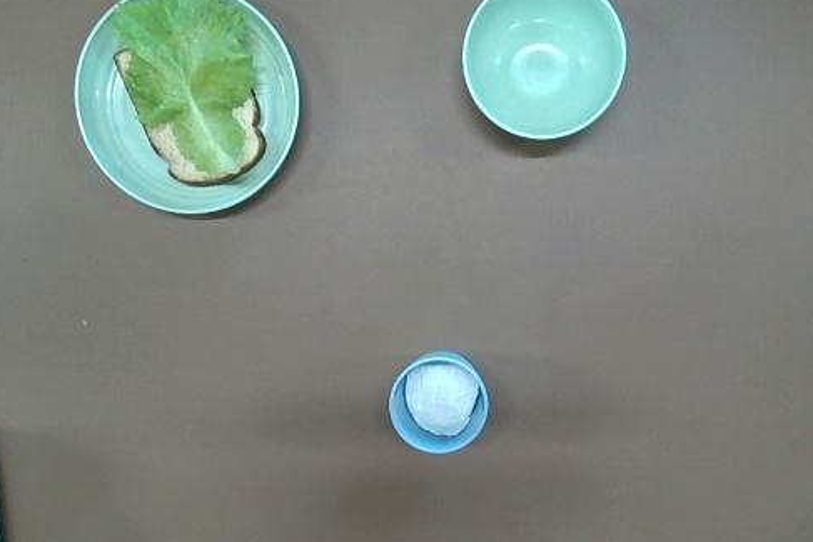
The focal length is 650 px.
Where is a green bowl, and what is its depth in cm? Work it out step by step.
Location: (543, 55)
Edges: (463, 55), (625, 55)
Apparent size = 625 - 463 = 162 px
Physical size ≈ 13.5 cm
Distance = focal length * physical size / apparent size = 650 * 13.5 / 162 = 54.2 cm
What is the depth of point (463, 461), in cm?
62.5
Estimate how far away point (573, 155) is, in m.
0.590
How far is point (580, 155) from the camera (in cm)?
59.0
